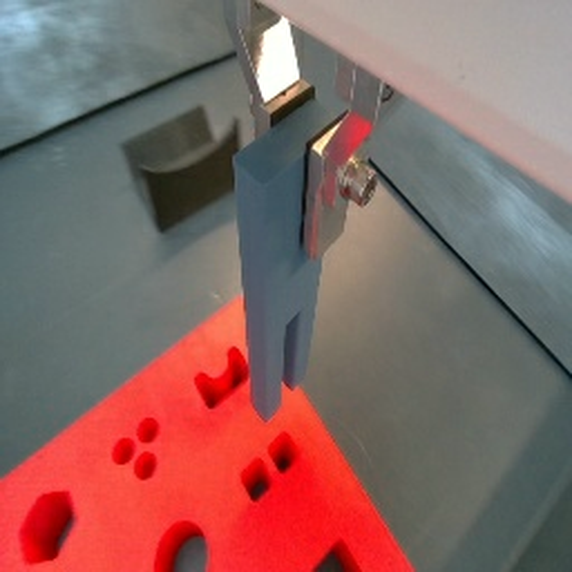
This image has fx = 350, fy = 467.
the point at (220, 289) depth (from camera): 15.5 in
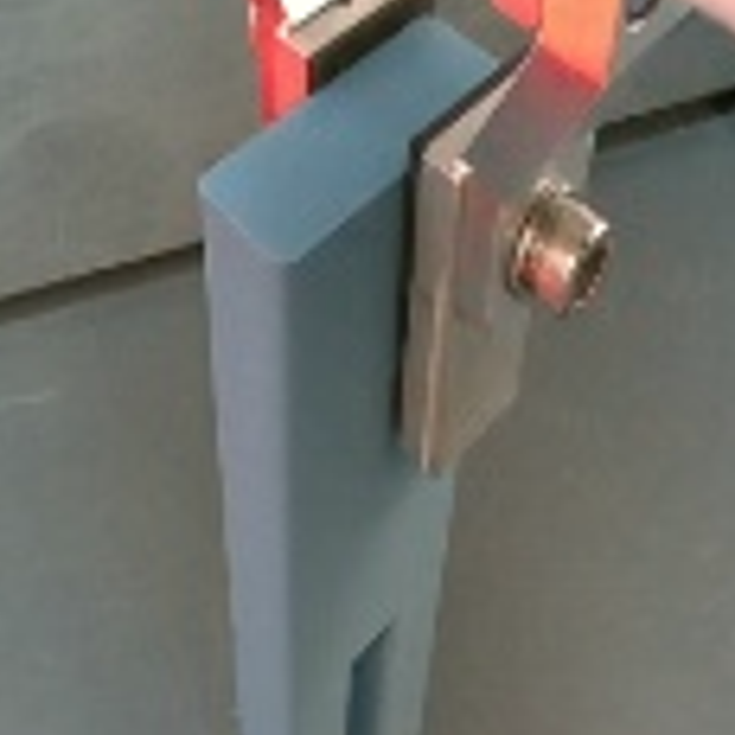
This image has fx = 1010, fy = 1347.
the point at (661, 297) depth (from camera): 13.4 in
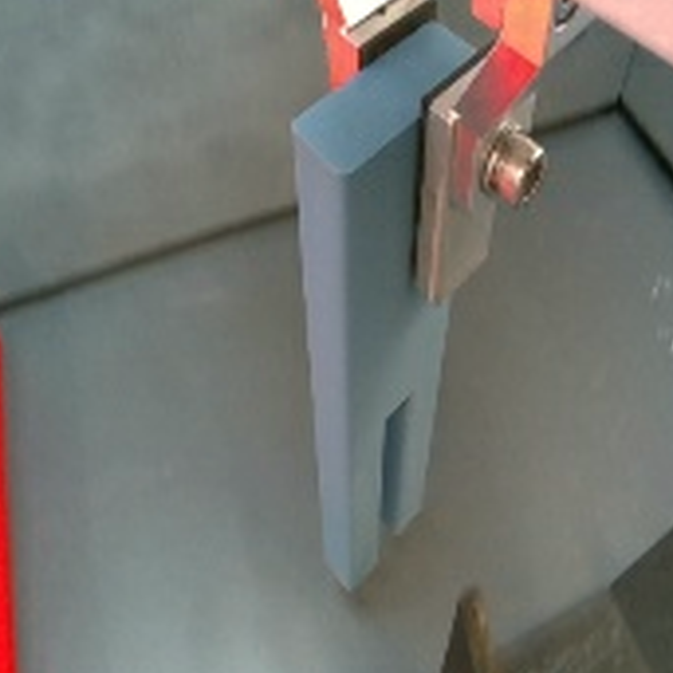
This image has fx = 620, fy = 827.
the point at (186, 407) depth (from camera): 11.8 in
